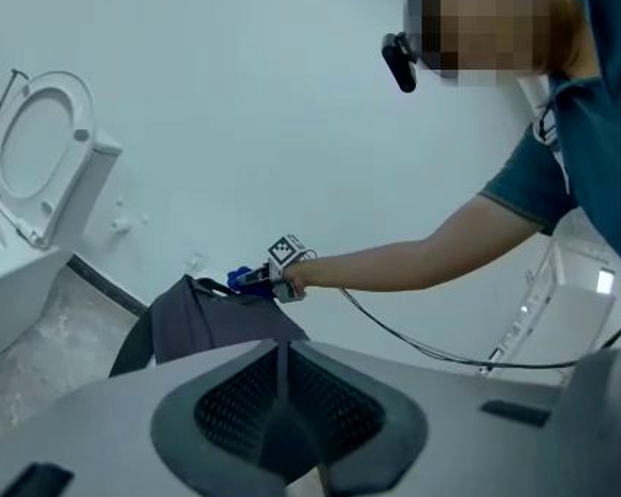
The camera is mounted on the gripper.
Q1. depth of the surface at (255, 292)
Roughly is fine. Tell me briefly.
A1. 569 mm.

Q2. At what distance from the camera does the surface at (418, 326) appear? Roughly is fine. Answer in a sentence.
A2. The camera is 1356 mm from the surface at (418, 326).

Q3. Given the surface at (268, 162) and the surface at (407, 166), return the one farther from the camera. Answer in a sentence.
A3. The surface at (407, 166) is the farther one.

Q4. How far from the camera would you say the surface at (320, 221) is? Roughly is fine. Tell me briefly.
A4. Close to 987 mm.

